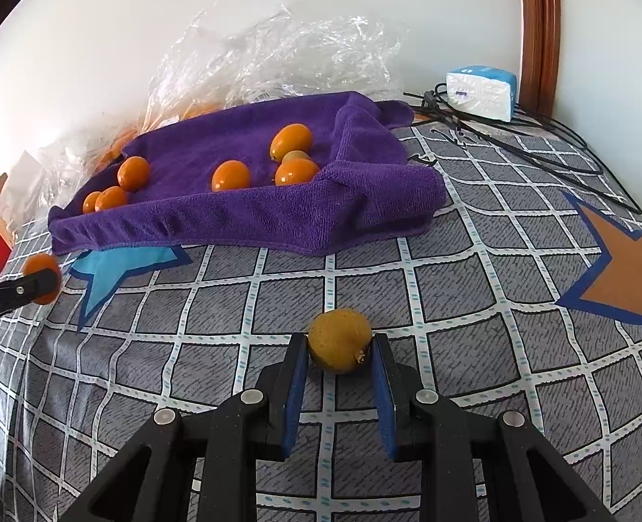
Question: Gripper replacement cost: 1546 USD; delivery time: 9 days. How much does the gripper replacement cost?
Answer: 1546 USD

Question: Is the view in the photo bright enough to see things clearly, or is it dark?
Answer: Bright and clear

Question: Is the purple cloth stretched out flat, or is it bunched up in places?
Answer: Bunched up in places

Question: How far off is the spot at pixel (237, 251) from the small yellow-brown fruit at (338, 339), in meters? Number only.
Answer: 0.11

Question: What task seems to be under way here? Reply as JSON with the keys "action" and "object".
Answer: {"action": "picking up", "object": "small round fruit"}

